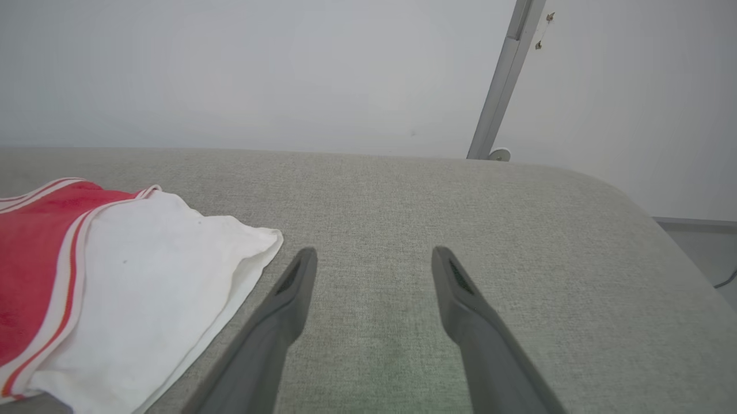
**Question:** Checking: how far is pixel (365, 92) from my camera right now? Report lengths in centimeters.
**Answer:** 41.3 centimeters.

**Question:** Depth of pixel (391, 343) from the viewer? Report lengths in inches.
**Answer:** 6.2 inches.

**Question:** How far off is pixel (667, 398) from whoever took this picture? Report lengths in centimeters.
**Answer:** 14.6 centimeters.

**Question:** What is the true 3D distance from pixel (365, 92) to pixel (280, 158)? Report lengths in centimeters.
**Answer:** 18.6 centimeters.

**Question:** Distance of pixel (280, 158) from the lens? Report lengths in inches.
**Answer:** 11.7 inches.

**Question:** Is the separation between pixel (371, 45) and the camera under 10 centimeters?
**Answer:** Nope.

